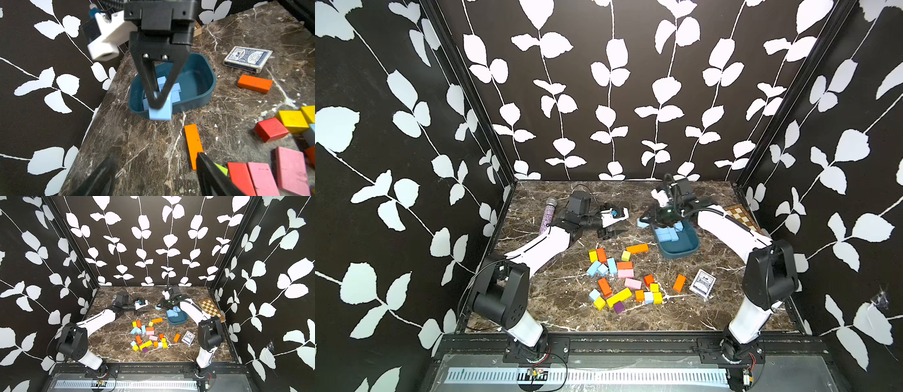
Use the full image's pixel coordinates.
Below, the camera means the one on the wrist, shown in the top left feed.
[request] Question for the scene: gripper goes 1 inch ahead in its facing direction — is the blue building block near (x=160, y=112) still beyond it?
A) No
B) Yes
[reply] B) Yes
